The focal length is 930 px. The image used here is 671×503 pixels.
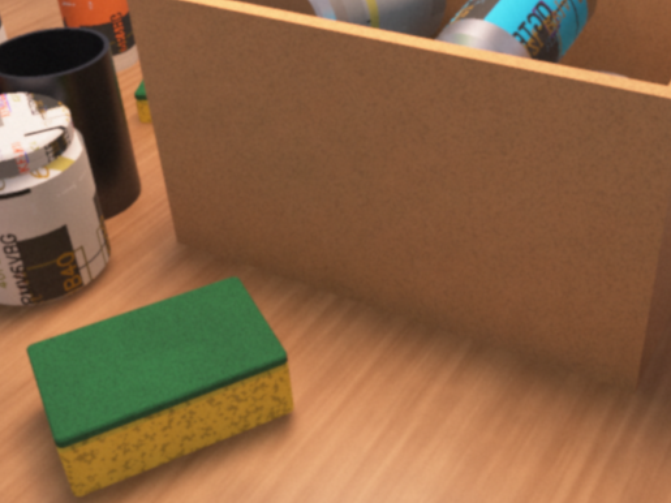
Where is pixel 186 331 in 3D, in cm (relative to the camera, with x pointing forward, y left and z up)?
(47.5, 7.4, -4.0)

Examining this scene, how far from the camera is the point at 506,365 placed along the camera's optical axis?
19.51 inches

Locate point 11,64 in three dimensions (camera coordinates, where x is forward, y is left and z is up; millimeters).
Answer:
(615, 210, 121)

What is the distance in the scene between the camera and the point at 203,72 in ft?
1.665

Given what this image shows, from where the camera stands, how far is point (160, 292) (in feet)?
1.857

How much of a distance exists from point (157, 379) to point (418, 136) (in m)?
0.172

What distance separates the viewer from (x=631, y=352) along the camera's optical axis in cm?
45.8

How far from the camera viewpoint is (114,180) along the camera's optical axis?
2.040ft

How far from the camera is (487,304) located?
0.492 metres

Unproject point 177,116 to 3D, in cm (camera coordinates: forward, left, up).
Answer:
(53.9, 9.0, 7.8)

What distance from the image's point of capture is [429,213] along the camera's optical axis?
1.568 feet

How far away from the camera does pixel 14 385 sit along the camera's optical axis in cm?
51.2

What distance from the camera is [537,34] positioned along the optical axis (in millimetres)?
487
